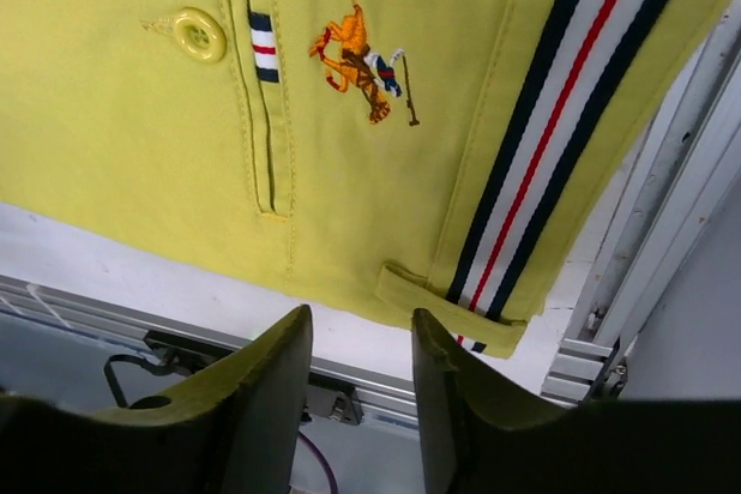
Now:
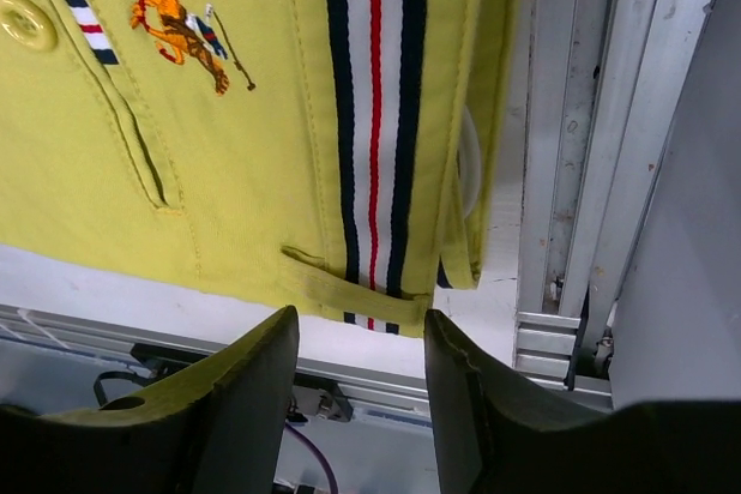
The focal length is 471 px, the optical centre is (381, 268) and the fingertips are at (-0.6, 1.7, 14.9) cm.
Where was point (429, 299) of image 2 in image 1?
[525, 326]
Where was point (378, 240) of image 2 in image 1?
[492, 269]
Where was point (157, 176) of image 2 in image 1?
[273, 184]
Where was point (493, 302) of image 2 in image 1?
[544, 327]
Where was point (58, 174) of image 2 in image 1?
[168, 170]
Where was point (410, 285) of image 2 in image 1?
[511, 312]
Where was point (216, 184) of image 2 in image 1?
[335, 199]
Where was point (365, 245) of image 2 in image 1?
[476, 272]
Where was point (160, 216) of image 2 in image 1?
[262, 220]
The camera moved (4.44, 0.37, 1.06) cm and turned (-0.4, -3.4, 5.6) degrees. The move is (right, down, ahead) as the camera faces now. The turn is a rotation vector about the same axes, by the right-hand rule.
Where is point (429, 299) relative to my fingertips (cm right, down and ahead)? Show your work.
In image 1: (525, 326)
Lens distortion: small
Without the rotation = (525, 326) rotated by (0.4, 3.4, -5.6) degrees = (561, 308)
Parallax in x = 561 - 429 = 132 px
Pixels from centre = 561 - 381 = 180 px
Depth = (focal length · move right - pixels from centre · move ahead) / parallax = (471 · 4.44 - 180 · 1.06) / 132 = (2091.24 - 190.8) / 132 = 1900.44 / 132 = 14.4 cm
Right of the camera = (x - centre x) · depth / focal length = (429 - 381) · 14.4 / 471 = 1.5 cm
Down from the camera = (y - centre y) · depth / focal length = (299 - 268) · 14.4 / 471 = 0.9 cm
From the fingertips = (right, down, depth) - fingertips = (1.5, 0.9, 14.4) - (-0.6, 1.7, 14.9) = (2.1, -0.8, -0.5) cm
Is that point where the fingertips would close? maybe
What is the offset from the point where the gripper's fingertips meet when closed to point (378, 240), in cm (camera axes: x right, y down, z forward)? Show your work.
In image 1: (492, 269)
Lens distortion: small
Without the rotation = (492, 269) rotated by (0.4, 3.4, -5.6) degrees = (521, 253)
Parallax in x = 521 - 378 = 143 px
Pixels from centre = 521 - 381 = 140 px
Depth = (focal length · move right - pixels from centre · move ahead) / parallax = (471 · 4.44 - 140 · 1.06) / 143 = (2091.24 - 148.4) / 143 = 1942.84 / 143 = 13.6 cm
Right of the camera = (x - centre x) · depth / focal length = (378 - 381) · 13.6 / 471 = -0.1 cm
Down from the camera = (y - centre y) · depth / focal length = (240 - 268) · 13.6 / 471 = -0.8 cm
From the fingertips = (right, down, depth) - fingertips = (-0.1, -0.8, 13.6) - (-0.6, 1.7, 14.9) = (0.5, -2.5, -1.3) cm
Is that point where the fingertips would close? no
